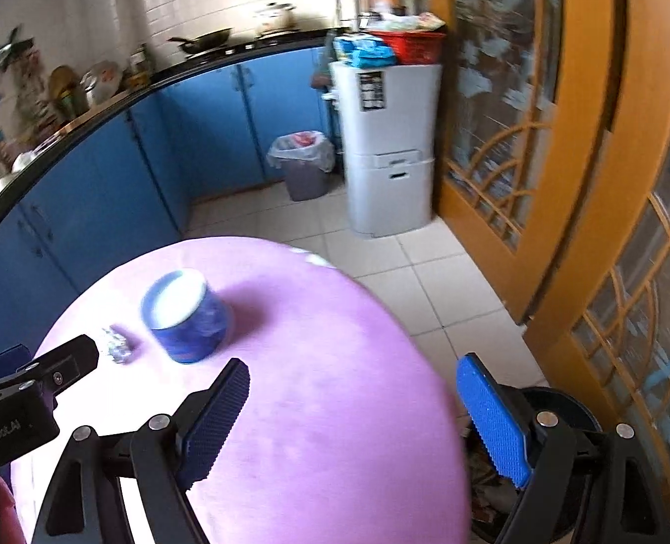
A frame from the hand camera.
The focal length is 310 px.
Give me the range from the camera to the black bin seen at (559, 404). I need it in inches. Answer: 11.7
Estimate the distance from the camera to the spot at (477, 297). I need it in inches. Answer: 38.1
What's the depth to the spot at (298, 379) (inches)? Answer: 9.1
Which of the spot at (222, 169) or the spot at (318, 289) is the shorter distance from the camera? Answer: spot at (318, 289)
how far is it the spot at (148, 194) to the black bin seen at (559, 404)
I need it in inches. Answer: 56.4
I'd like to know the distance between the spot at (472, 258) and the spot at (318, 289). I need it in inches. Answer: 38.1
